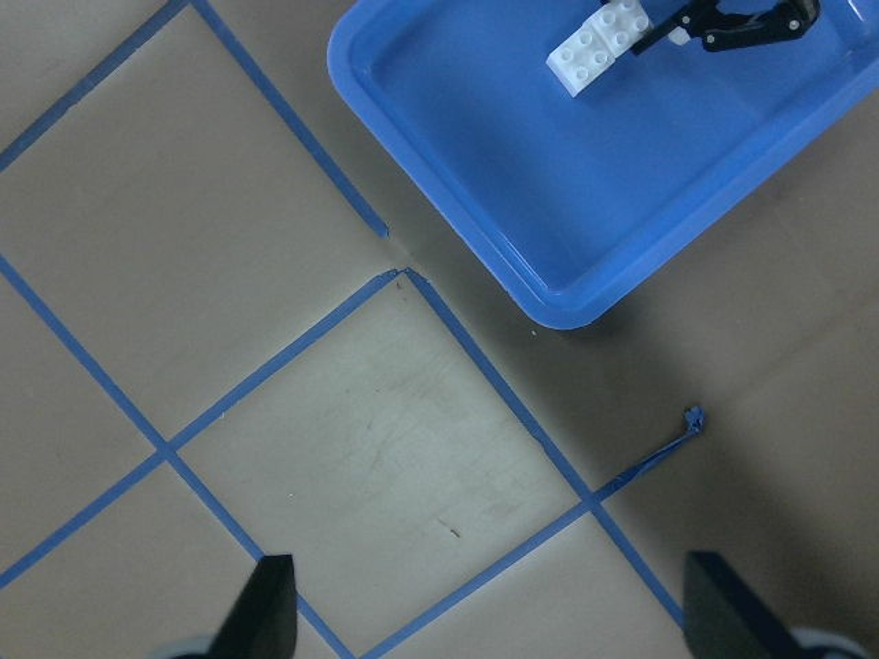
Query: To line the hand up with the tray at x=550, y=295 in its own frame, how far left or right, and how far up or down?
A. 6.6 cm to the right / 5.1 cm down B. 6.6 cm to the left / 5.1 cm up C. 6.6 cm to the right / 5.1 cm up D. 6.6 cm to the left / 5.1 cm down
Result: C
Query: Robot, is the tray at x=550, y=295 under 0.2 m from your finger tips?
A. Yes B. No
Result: B
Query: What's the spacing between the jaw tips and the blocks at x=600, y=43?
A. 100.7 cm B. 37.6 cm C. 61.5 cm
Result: B
